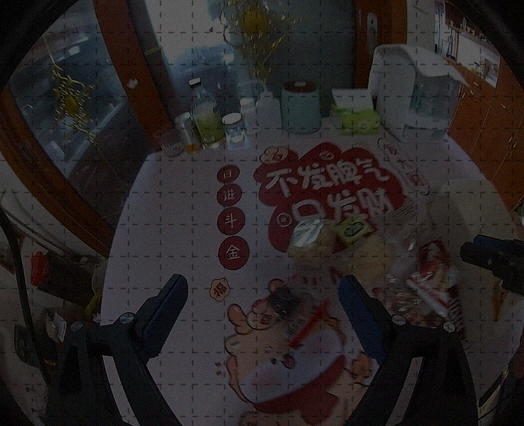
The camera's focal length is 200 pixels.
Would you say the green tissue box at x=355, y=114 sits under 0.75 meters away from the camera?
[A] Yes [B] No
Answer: A
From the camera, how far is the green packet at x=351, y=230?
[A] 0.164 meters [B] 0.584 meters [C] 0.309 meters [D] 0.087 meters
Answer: C
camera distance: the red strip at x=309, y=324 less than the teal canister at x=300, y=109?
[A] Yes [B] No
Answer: A
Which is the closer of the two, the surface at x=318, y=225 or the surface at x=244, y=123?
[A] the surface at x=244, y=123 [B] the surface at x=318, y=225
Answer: B
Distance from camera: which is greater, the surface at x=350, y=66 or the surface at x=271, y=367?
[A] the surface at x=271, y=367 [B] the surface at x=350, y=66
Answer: B
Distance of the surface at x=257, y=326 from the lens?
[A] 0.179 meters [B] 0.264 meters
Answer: B
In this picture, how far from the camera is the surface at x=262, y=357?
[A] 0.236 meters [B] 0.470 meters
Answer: A
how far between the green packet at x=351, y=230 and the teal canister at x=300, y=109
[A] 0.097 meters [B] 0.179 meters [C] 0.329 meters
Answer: C
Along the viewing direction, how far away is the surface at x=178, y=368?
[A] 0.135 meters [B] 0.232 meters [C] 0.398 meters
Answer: B
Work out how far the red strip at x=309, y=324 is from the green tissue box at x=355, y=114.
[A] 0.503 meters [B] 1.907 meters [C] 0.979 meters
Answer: A
